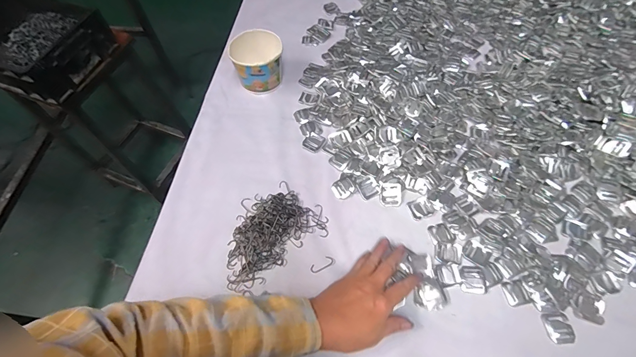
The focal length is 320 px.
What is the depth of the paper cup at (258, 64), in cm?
58.5
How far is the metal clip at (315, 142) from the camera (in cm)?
54.3
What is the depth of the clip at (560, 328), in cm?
40.0
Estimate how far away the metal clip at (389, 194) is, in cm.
49.1
